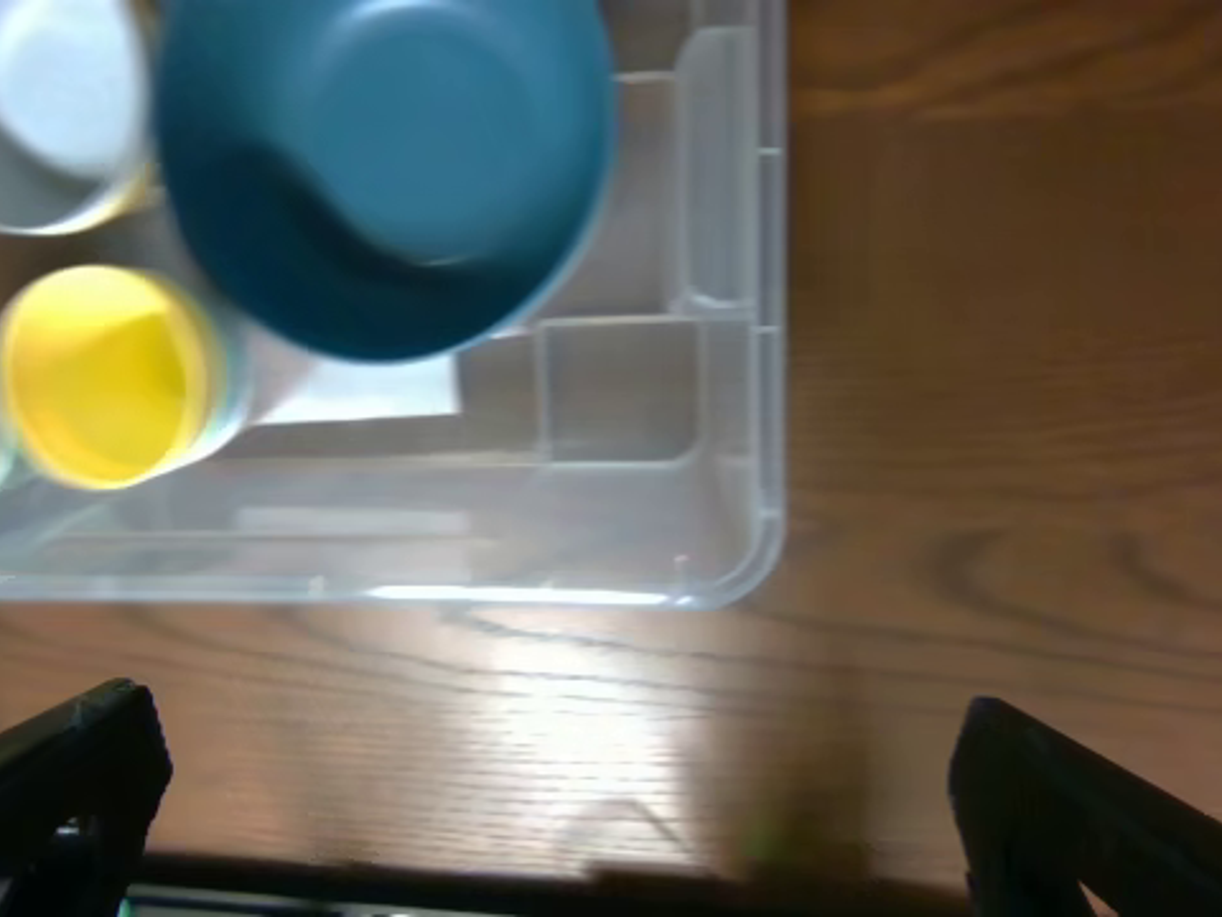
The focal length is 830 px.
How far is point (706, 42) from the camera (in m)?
0.354
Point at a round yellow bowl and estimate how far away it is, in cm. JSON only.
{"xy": [108, 355], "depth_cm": 29.1}
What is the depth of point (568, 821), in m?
0.439
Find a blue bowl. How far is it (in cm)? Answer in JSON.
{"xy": [385, 128], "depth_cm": 35.1}
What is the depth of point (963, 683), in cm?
39.3
